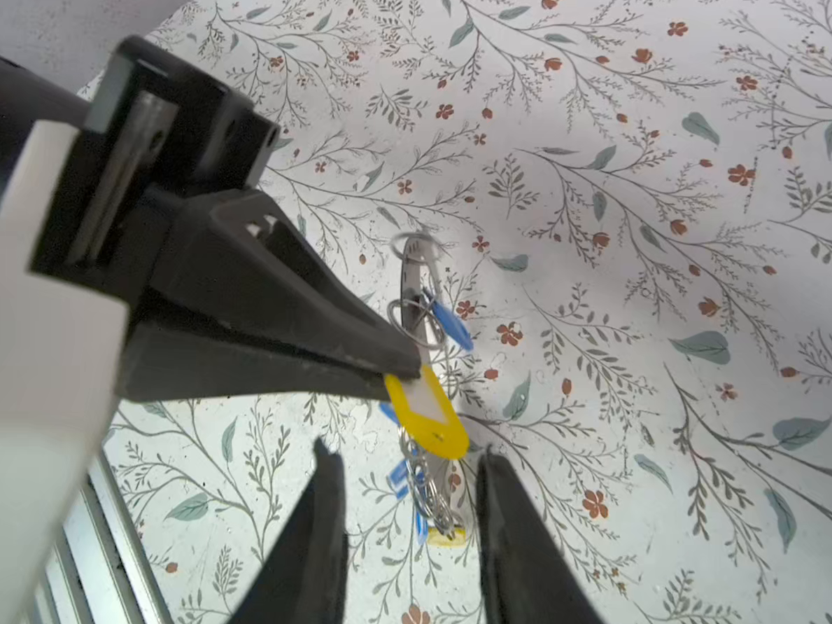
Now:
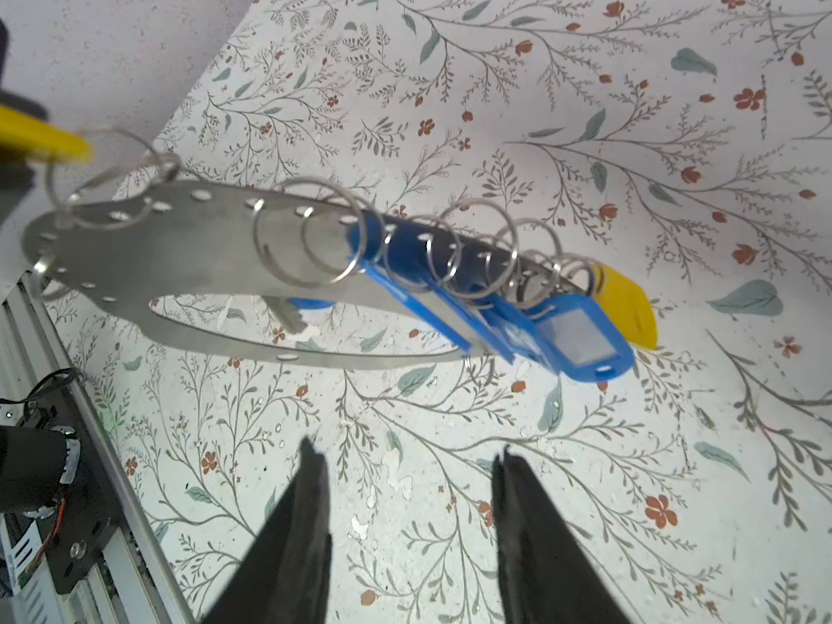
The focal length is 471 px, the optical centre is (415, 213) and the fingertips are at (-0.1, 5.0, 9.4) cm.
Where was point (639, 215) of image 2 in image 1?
[627, 250]
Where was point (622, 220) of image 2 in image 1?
[611, 250]
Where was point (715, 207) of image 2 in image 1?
[693, 261]
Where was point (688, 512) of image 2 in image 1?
[617, 509]
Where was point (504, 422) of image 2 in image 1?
[473, 402]
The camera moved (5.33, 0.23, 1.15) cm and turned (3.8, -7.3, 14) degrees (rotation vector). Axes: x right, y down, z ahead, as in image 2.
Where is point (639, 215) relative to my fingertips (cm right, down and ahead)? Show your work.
Same point in image 1: (627, 250)
Lens distortion: small
Without the rotation = (627, 250) rotated by (-3.8, 7.3, -14) degrees = (711, 221)
Disparity in x = 711 − 639 = 72 px
Pixels from centre = 711 − 415 = 296 px
Depth = (focal length × move right − pixels from centre × move ahead) / disparity = (471 × 5.33 − 296 × 1.15) / 72 = (2510.43 − 340.4) / 72 = 2170.03 / 72 = 30.1 cm
Right of the camera = (x − centre x) × depth / focal length = (639 − 415) × 30.1 / 471 = 14.3 cm
Down from the camera = (y − centre y) × depth / focal length = (215 − 213) × 30.1 / 471 = 0.1 cm
From the fingertips = (right, down, depth) − fingertips = (14.3, 0.1, 30.1) − (-0.1, 5.0, 9.4) = (14.4, -4.9, 20.7) cm
Would the fingertips close on that exact spot? no
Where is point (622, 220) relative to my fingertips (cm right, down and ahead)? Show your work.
Same point in image 1: (611, 250)
Lens distortion: small
Without the rotation = (611, 250) rotated by (-3.8, 7.3, -14) degrees = (694, 225)
Disparity in x = 694 − 622 = 72 px
Pixels from centre = 694 − 415 = 279 px
Depth = (focal length × move right − pixels from centre × move ahead) / disparity = (471 × 5.33 − 279 × 1.15) / 72 = (2510.43 − 320.85) / 72 = 2189.58 / 72 = 30.4 cm
Right of the camera = (x − centre x) × depth / focal length = (622 − 415) × 30.4 / 471 = 13.4 cm
Down from the camera = (y − centre y) × depth / focal length = (220 − 213) × 30.4 / 471 = 0.5 cm
From the fingertips = (right, down, depth) − fingertips = (13.4, 0.5, 30.4) − (-0.1, 5.0, 9.4) = (13.5, -4.5, 21.0) cm
Would the fingertips close on that exact spot? no
